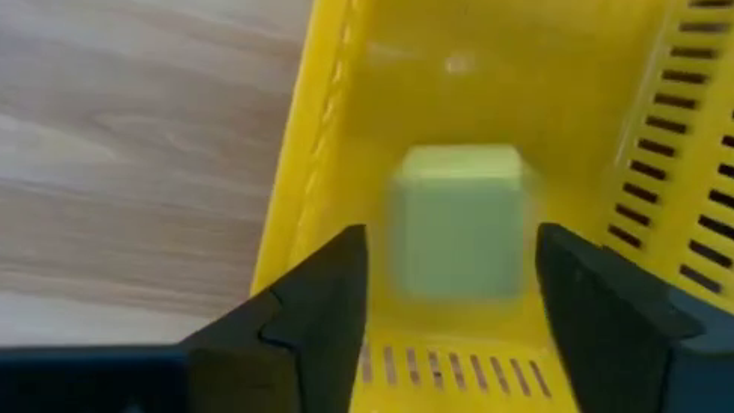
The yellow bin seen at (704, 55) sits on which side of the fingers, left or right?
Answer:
Right.
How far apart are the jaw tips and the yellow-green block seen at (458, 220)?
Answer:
0.2 inches.
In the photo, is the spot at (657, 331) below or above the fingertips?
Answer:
Below.
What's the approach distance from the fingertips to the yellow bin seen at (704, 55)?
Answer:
1.7 inches.
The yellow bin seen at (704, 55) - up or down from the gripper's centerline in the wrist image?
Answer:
Up.
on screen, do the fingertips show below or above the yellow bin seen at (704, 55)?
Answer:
Below.
